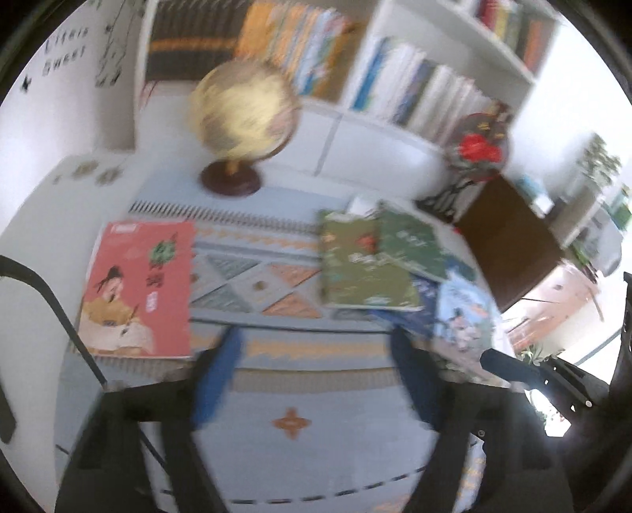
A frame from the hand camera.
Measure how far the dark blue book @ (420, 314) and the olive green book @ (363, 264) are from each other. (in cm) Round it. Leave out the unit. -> 13
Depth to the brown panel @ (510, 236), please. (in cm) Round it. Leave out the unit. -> 51
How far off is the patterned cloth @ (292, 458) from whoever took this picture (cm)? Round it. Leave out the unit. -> 21
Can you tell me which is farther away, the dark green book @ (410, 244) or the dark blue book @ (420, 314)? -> dark green book
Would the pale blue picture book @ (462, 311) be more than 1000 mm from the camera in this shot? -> No.
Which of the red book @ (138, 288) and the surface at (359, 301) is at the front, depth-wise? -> red book @ (138, 288)
